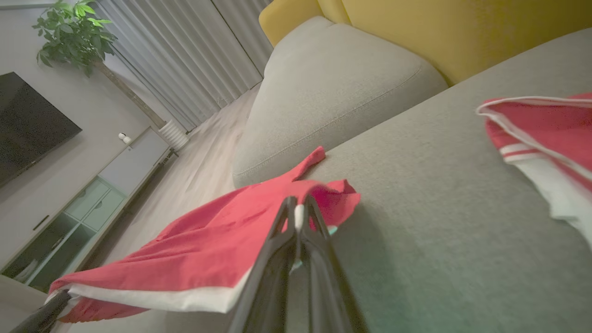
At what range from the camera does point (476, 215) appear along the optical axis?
0.533 ft

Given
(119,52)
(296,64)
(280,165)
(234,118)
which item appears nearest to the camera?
(280,165)

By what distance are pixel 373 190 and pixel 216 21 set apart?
3788mm

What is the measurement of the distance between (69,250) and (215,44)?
3.031 meters

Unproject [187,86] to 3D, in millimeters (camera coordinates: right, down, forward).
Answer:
(-1723, -1550, 3567)

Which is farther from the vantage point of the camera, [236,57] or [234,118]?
[236,57]

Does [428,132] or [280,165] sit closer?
[428,132]

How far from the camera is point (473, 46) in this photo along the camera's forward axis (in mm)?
376

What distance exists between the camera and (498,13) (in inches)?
12.82

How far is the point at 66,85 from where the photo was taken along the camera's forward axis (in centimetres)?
238.5

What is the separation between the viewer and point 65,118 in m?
2.224

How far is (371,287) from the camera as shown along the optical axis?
16.8 centimetres

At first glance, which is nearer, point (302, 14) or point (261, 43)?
point (302, 14)

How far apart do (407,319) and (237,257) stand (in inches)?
5.28

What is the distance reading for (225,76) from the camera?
351.7cm

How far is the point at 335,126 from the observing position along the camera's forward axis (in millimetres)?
506

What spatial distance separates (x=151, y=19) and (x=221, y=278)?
13.338 ft

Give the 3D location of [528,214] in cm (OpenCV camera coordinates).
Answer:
(15.4, 2.0, 14.5)

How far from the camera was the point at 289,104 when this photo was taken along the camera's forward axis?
64.4cm

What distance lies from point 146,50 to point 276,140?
12.524ft

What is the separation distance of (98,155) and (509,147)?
3.260 m

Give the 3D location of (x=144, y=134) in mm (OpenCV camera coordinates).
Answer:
(-1843, -609, 2719)

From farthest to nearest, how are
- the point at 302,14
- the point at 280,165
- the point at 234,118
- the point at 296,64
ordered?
the point at 234,118 > the point at 302,14 > the point at 296,64 > the point at 280,165
